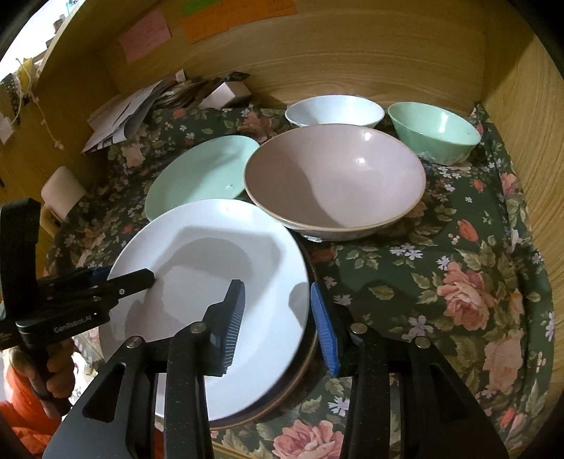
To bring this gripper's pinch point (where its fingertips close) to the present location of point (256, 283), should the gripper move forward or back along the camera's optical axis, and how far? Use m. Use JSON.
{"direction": "forward", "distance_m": 0.032}

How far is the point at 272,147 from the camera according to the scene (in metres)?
0.21

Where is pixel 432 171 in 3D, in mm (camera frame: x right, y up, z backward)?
(193, 78, -210)

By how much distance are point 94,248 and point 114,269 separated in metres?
0.16

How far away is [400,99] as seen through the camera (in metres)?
0.27

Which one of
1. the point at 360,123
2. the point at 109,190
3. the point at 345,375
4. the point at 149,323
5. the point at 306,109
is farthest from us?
the point at 109,190

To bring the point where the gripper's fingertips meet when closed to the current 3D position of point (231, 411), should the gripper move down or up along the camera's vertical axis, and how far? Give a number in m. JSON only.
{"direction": "down", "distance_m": 0.058}

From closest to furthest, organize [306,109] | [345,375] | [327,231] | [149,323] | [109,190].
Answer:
[345,375]
[327,231]
[149,323]
[306,109]
[109,190]

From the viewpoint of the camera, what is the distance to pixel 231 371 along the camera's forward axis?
0.392 feet

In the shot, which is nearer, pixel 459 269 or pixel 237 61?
pixel 459 269

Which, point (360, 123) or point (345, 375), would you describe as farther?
point (360, 123)

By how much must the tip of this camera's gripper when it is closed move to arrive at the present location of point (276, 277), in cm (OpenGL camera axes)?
(-0.1, 0.6, -2.4)

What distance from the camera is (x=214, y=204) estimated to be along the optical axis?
7.79 inches

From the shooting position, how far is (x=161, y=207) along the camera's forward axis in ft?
0.90

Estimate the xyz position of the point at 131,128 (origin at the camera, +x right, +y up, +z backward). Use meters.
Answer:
(-0.223, 0.162, -0.252)

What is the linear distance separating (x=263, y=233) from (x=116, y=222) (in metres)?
0.28

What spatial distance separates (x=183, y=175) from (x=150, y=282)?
0.637ft

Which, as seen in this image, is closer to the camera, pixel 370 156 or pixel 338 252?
pixel 338 252

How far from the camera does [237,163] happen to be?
292mm

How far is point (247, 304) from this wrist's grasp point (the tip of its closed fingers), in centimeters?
3.7

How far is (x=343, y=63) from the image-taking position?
0.25 metres

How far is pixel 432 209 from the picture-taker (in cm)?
18.0

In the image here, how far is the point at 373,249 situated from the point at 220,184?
0.659 ft

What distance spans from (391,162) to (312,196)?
0.286 ft

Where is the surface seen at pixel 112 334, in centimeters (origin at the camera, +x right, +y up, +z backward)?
(-14.3, -8.7, -13.4)

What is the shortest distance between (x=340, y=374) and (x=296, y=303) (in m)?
0.07

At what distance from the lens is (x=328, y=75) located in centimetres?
27.9
